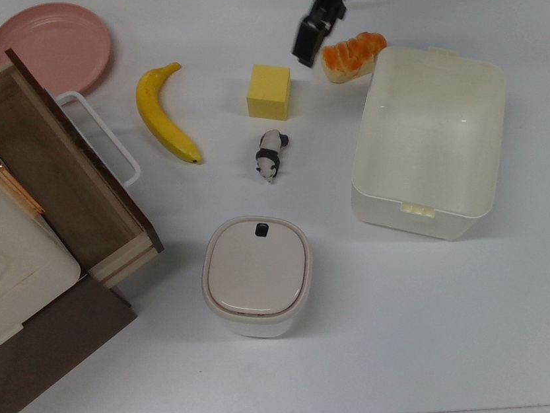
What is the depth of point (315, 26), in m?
0.670
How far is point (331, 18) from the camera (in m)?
0.709
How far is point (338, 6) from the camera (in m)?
0.698
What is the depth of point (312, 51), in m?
0.699
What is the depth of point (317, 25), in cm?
66.9
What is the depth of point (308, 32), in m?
0.679
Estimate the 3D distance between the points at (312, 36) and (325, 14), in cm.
3.0
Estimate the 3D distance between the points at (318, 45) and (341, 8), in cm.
5.2
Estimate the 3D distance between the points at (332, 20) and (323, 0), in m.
0.040
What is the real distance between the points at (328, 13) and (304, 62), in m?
0.090
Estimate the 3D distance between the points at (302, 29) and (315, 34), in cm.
1.8
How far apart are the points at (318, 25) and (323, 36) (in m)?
0.046
